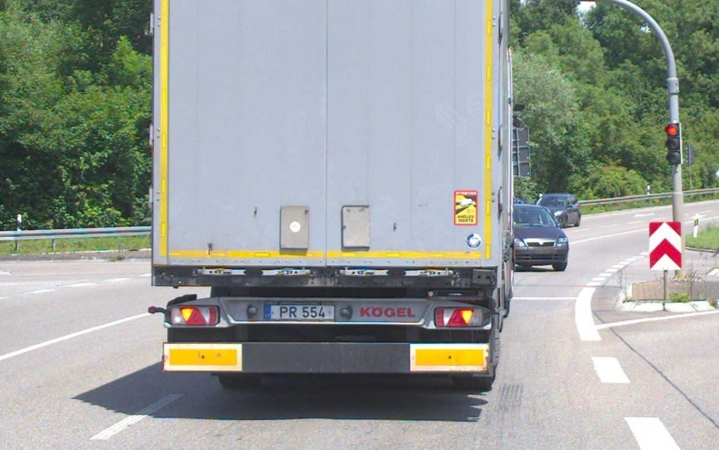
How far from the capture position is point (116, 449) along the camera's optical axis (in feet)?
42.0

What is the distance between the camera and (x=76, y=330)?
1018 inches

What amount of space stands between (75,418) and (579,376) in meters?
5.42

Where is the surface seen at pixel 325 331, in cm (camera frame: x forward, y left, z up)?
(1469, 26, -79)

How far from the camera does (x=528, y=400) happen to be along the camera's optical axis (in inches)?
645

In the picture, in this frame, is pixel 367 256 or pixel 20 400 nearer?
pixel 367 256

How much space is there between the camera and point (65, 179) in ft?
232

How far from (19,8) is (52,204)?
7205mm

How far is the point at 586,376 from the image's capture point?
18.5 m

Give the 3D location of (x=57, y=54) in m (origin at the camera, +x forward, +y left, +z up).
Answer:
(72.00, 10.97, 6.16)

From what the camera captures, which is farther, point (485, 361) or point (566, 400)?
point (566, 400)

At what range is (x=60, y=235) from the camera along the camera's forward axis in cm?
6654

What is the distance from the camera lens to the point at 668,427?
559 inches

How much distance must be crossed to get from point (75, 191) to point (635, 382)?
54599 mm

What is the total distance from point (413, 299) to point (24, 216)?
5385 cm

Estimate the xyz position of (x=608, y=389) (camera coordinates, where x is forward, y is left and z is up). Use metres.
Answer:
(17.24, -2.19, -1.44)

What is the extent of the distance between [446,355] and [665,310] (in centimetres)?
1643

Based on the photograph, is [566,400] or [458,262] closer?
[458,262]

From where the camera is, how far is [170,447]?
12897 mm

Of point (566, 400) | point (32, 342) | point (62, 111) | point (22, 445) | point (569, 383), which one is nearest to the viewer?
point (22, 445)

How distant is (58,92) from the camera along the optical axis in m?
73.3

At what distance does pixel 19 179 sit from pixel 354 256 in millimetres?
56762

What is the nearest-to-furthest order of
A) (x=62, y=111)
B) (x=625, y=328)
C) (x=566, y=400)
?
(x=566, y=400) < (x=625, y=328) < (x=62, y=111)
